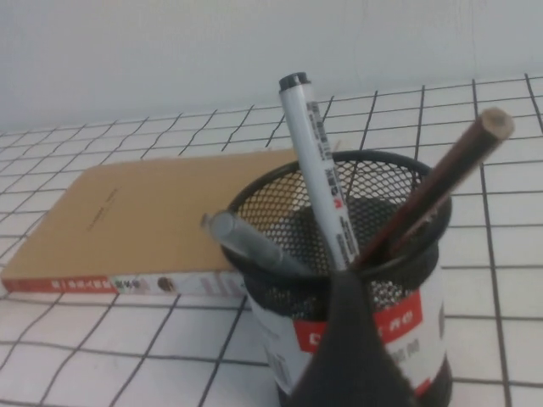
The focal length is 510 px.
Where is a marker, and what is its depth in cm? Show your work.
Location: (300, 106)
Edges: (303, 176), (334, 167)
Size in pixels = sqrt((334 - 303)^2 + (176 - 167)^2) = 32 px
Physical size ≈ 1.4 cm
Distance = focal length * physical size / size in pixels = 510 * 1.4 / 32 = 22.3 cm
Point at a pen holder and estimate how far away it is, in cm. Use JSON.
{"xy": [377, 180], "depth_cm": 23.0}
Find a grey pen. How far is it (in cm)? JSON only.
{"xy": [226, 228], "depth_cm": 16.7}
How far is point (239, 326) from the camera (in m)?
0.304
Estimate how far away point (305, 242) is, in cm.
24.1
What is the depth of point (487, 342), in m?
0.252
